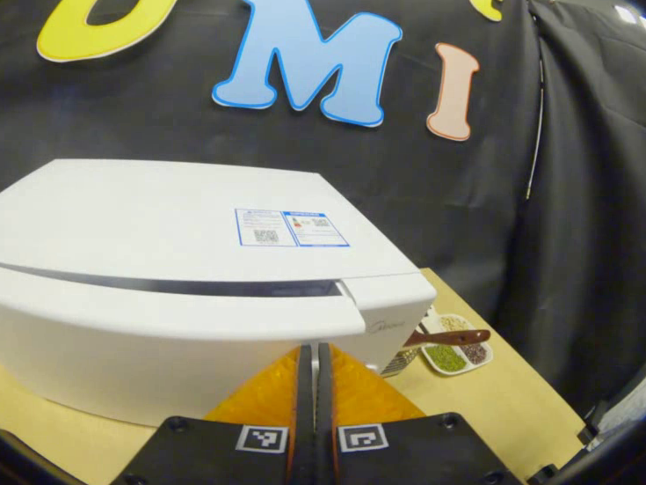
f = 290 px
What's the depth of the spot at pixel (475, 143) in this frame? Answer in a sentence.
Answer:
The spot at pixel (475, 143) sits 65.0 cm from the camera.
The spot at pixel (470, 64) and the white microwave located at (148, 288): which is further from the camera? Answer in a sentence.
Answer:
Of the spot at pixel (470, 64) and the white microwave located at (148, 288), the one sitting further away is the spot at pixel (470, 64).
please estimate depth for the spot at pixel (517, 296)
Answer in a sentence.
Answer:
The depth of the spot at pixel (517, 296) is 75.4 cm.
What's the range from the camera to the spot at pixel (245, 72)? Answer in a sentence.
Answer:
The depth of the spot at pixel (245, 72) is 39.2 cm.
Tell me if the spot at pixel (215, 305) is nearer to the camera than 20 cm.
Answer:
Yes
Determine whether the spot at pixel (220, 296) or the spot at pixel (418, 335) is closer to the camera. Answer in a sentence.
Answer:
Of the spot at pixel (220, 296) and the spot at pixel (418, 335), the camera is closer to the spot at pixel (220, 296).
